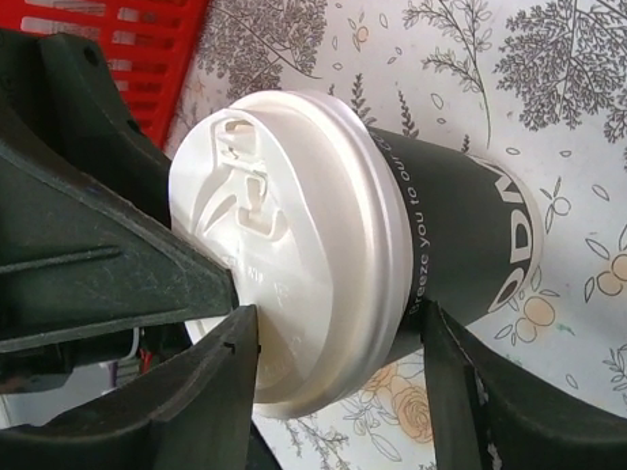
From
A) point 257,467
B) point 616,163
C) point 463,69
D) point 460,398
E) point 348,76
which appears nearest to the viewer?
point 460,398

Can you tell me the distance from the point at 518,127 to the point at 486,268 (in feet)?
0.228

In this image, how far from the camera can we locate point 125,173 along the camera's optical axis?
7.82 inches

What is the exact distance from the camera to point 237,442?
0.353 feet

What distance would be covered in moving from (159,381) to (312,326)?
4.2 cm

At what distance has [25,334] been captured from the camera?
16.1cm

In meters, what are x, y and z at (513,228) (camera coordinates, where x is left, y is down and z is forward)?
(-0.070, -0.002, 0.184)

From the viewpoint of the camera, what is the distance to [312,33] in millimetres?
291

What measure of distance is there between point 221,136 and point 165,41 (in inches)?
9.68

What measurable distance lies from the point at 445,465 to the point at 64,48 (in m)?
0.189

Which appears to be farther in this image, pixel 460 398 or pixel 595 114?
pixel 595 114

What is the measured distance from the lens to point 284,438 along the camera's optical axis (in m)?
0.327

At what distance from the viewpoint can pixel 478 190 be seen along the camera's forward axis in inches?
6.76

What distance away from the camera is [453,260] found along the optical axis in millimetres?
150

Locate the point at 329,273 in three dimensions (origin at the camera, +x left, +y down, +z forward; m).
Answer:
(-0.004, 0.009, 0.121)

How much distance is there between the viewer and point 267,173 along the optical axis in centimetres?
13.2

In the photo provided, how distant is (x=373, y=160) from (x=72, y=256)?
93 mm

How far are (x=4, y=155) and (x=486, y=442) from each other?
0.141 metres

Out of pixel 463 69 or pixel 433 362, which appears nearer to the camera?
pixel 433 362

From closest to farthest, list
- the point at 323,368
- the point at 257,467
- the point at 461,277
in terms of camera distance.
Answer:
1. the point at 323,368
2. the point at 461,277
3. the point at 257,467

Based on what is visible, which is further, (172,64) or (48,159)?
(172,64)

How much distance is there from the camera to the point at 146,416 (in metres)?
0.075

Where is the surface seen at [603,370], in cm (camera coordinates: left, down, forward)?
(-10.5, 4.9, 18.4)
